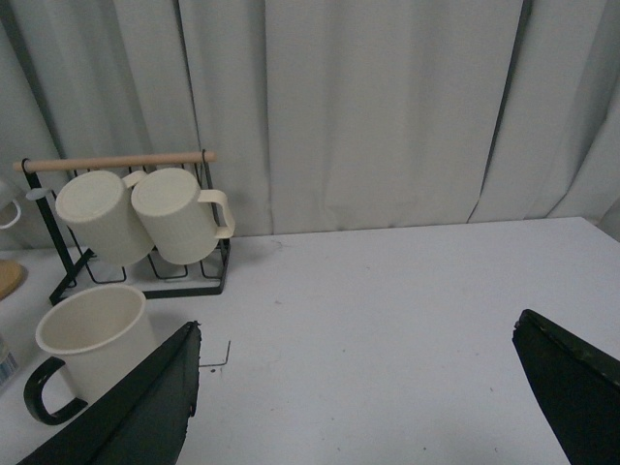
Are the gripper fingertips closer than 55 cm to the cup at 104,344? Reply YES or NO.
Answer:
YES.
